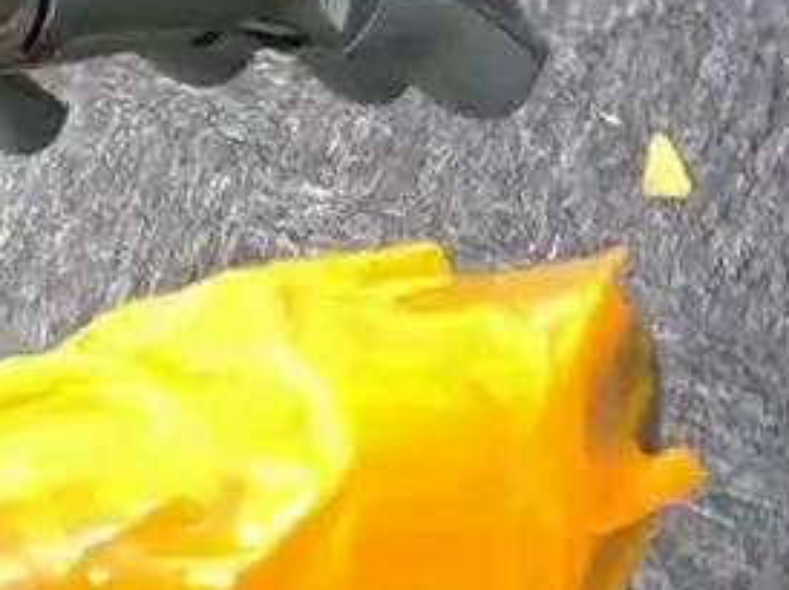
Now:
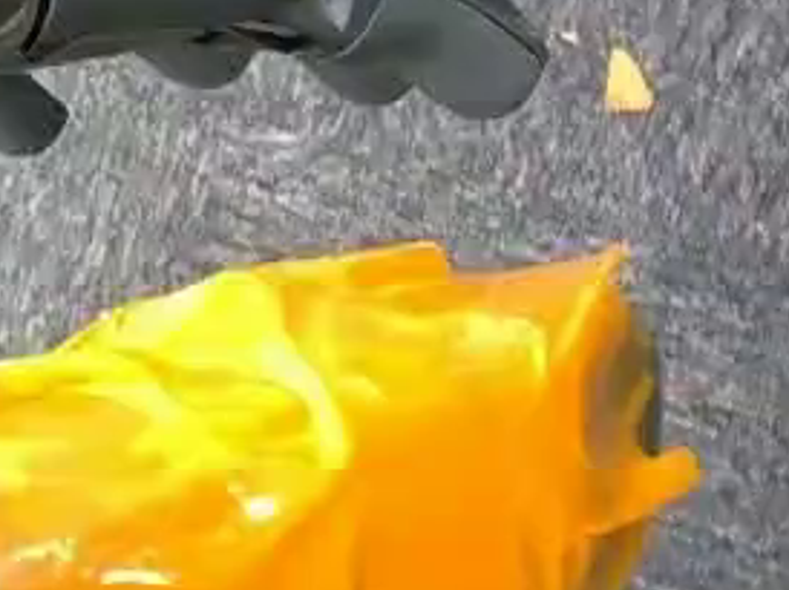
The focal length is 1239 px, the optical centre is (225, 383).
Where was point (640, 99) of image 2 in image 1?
[678, 187]
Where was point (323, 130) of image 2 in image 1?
[358, 189]
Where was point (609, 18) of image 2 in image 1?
[652, 105]
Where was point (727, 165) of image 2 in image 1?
[760, 259]
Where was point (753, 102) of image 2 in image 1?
out of view
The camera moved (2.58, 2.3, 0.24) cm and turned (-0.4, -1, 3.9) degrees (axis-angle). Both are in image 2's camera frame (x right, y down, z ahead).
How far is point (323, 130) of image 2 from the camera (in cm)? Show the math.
Match in image 1: (358, 189)
Lens distortion: small
Without the rotation = (358, 189) rotated by (0.4, 1, -3.9) degrees = (366, 170)
Parallax in x = 366 - 323 = 43 px
Pixels from centre = 366 - 225 = 141 px
Depth = (focal length * move right - pixels from centre * move ahead) / parallax = (1239 * 2.58 - 141 * 0.24) / 43 = (3196.62 - 33.84) / 43 = 3162.78 / 43 = 73.6 cm
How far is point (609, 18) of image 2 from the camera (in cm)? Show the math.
Match in image 1: (652, 105)
Lens distortion: small
Without the rotation = (652, 105) rotated by (0.4, 1, -3.9) degrees = (657, 65)
Parallax in x = 657 - 609 = 48 px
Pixels from centre = 657 - 225 = 432 px
Depth = (focal length * move right - pixels from centre * move ahead) / parallax = (1239 * 2.58 - 432 * 0.24) / 48 = (3196.62 - 103.68) / 48 = 3092.94 / 48 = 64.4 cm
